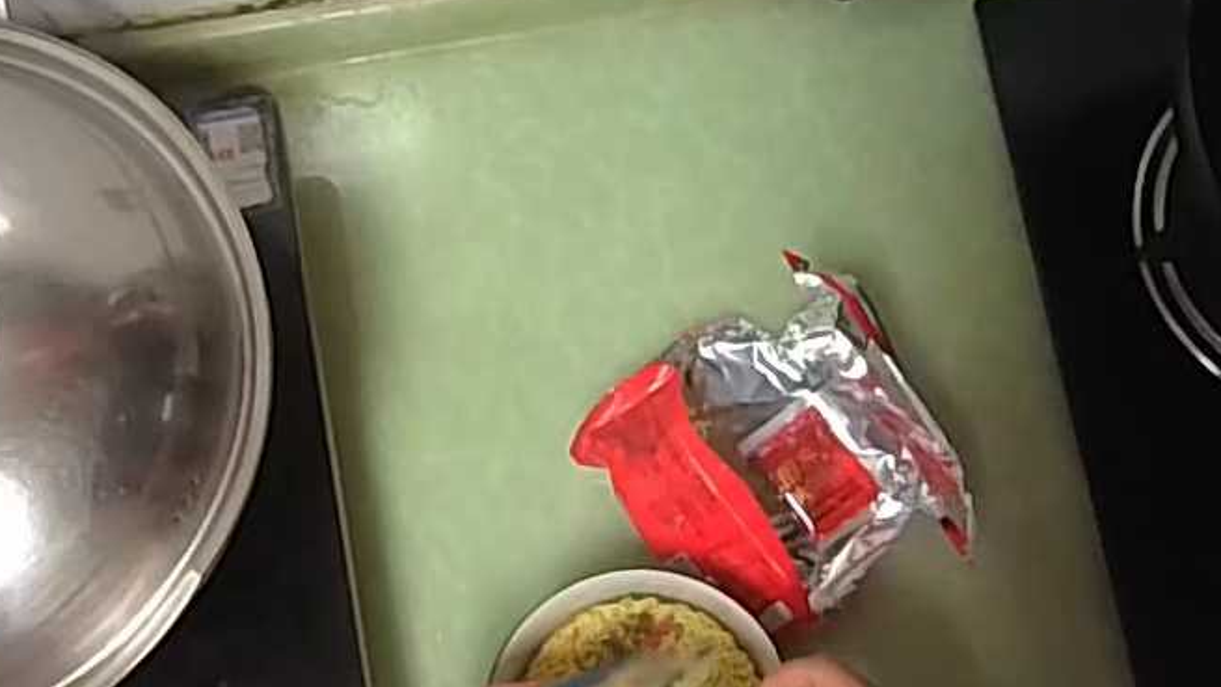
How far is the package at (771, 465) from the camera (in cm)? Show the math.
Edge pixels: (676, 341), (859, 586)
Actual size ~ 16.2 cm
Size in the image = sqrt((859 - 676)**2 + (586 - 341)**2) = 306 px
Focal length ~ 1100 px
Distance from the camera = focal length * actual size / size in the image = 1100 * 16.2 / 306 = 58.2 cm
